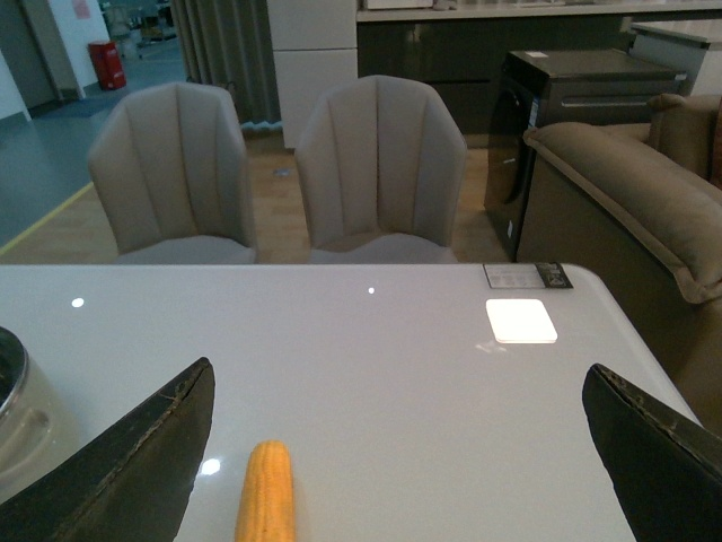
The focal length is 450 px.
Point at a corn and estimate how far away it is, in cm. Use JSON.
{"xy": [267, 491], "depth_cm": 39.0}
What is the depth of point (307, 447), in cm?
49.0
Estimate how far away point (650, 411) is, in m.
0.081
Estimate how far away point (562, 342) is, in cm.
63.7
